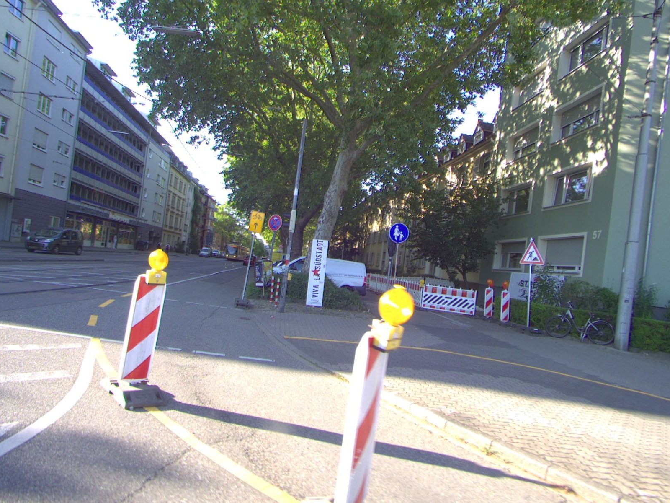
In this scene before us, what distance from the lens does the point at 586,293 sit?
45.6 feet

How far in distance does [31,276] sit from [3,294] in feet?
14.3

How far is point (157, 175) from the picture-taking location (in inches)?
2463

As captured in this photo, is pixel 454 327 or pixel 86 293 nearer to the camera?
pixel 86 293

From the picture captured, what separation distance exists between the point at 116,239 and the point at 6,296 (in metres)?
44.5

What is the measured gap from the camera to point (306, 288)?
15.4 m

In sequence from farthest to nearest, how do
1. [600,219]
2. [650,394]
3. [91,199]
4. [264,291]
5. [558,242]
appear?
[91,199], [558,242], [600,219], [264,291], [650,394]

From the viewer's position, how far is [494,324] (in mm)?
15714

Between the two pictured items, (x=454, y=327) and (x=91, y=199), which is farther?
(x=91, y=199)

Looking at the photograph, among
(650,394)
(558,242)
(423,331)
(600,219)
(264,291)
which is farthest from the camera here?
(558,242)

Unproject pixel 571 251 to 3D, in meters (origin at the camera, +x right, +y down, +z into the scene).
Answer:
(10.08, 0.00, 18.26)

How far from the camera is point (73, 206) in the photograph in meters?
38.4

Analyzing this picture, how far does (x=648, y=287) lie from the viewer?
15141 millimetres

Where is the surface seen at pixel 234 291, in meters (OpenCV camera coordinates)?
(-4.57, 1.74, 18.48)

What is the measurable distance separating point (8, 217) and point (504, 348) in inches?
1348

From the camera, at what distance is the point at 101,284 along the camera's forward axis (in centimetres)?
1300

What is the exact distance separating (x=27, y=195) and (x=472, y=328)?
3414 cm

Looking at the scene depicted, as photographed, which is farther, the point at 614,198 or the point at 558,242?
the point at 558,242

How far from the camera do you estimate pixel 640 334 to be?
40.7 feet

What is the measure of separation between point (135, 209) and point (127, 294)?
1947 inches

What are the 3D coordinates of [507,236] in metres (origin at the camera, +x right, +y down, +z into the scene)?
(9.27, -0.78, 22.88)

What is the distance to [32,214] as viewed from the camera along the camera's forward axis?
3213 cm

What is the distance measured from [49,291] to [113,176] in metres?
47.0
